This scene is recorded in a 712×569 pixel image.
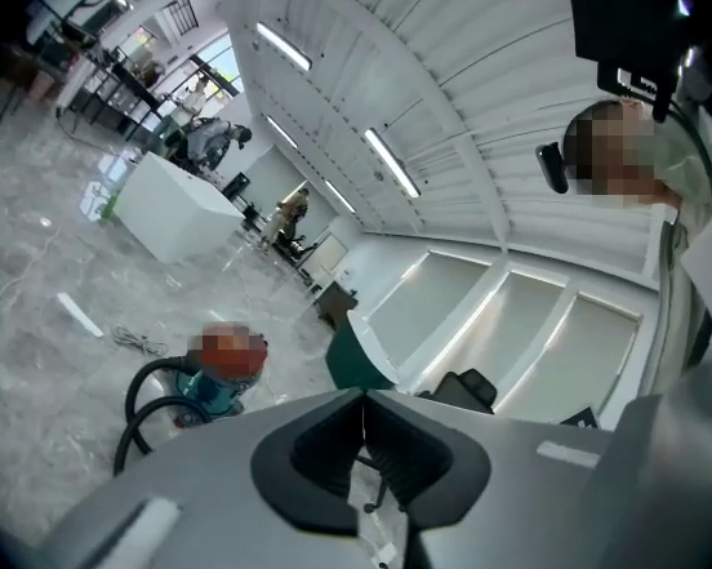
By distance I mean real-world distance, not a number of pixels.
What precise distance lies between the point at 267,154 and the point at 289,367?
552.8cm

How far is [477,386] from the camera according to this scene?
131.4 centimetres

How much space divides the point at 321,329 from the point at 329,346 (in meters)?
0.946

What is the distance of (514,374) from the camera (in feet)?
4.547

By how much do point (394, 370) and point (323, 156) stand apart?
17.156 ft

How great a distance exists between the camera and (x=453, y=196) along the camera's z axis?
2642mm

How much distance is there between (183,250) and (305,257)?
374.7 cm

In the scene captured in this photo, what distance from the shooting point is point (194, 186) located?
58.35 inches

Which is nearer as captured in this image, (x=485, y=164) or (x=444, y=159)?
(x=485, y=164)

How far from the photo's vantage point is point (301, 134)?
4.328 meters

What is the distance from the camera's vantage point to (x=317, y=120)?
3.468m

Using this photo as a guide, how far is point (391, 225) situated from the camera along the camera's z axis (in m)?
5.002

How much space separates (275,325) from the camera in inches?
82.05

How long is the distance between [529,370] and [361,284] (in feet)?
11.980

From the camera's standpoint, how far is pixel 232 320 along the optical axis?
1.512m

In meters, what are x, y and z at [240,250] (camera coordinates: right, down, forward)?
(-2.050, -0.616, 3.185)

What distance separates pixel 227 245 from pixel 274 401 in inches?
105.06

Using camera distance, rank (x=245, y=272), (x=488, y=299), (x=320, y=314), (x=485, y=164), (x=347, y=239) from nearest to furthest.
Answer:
(x=485, y=164), (x=488, y=299), (x=245, y=272), (x=320, y=314), (x=347, y=239)

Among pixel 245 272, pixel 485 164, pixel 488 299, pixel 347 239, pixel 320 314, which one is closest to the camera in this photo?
pixel 485 164

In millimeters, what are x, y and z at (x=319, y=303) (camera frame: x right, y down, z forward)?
(-820, 427, 4274)

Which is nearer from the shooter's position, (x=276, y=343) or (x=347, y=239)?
(x=276, y=343)

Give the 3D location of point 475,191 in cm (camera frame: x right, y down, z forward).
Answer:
(156.2, -125.3, 221.3)

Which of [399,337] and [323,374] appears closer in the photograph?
[323,374]
